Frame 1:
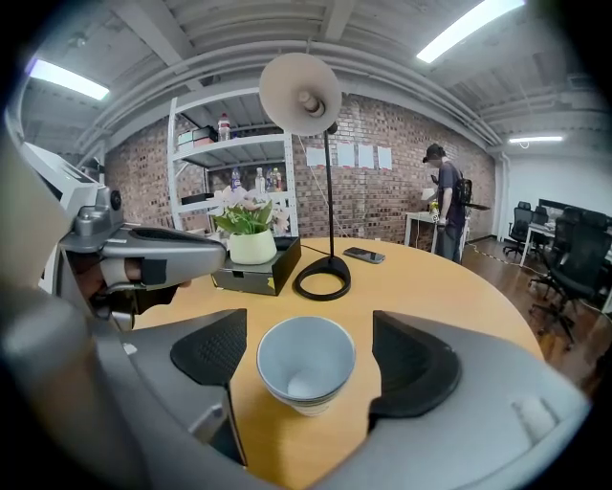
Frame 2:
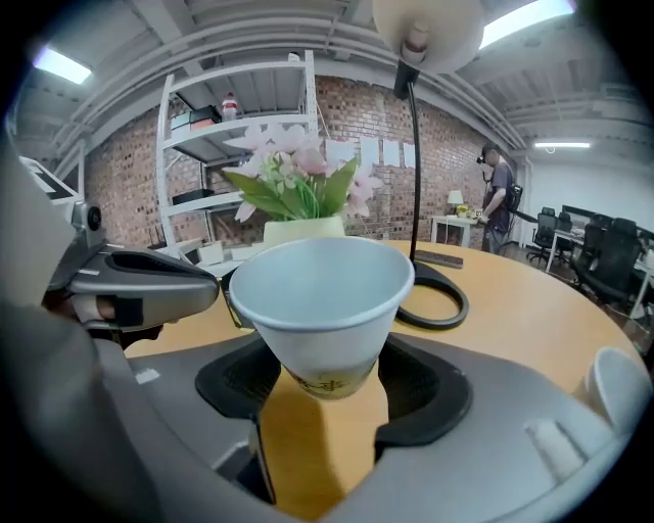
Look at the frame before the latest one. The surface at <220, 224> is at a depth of thirty-one centimetres.
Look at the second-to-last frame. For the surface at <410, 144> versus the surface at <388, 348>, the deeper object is the surface at <410, 144>.
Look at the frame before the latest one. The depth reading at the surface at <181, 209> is eighty-seven centimetres.
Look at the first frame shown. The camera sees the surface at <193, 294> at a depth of thirty-two centimetres.
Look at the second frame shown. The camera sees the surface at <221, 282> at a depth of seventeen centimetres.
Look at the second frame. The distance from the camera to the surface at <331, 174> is nineteen centimetres.
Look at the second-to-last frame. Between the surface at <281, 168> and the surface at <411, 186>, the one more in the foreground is the surface at <281, 168>.
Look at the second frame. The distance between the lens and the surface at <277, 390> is twelve centimetres.
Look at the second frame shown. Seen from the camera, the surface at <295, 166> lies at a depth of fifteen centimetres.
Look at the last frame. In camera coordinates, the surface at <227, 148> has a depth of eighty-eight centimetres.
